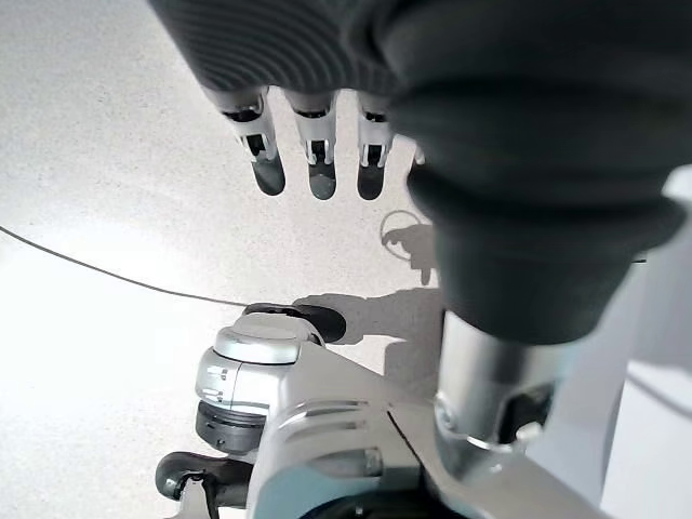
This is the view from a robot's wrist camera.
the spot at pixel (x=67, y=287) depth value - 55.3 cm
Euclidean the spot at pixel (x=301, y=224)–the spot at pixel (x=22, y=290) - 46.7 cm
camera depth of the spot at pixel (x=22, y=290) - 53.9 cm
the spot at pixel (x=342, y=227) distance from viewpoint - 67.3 cm
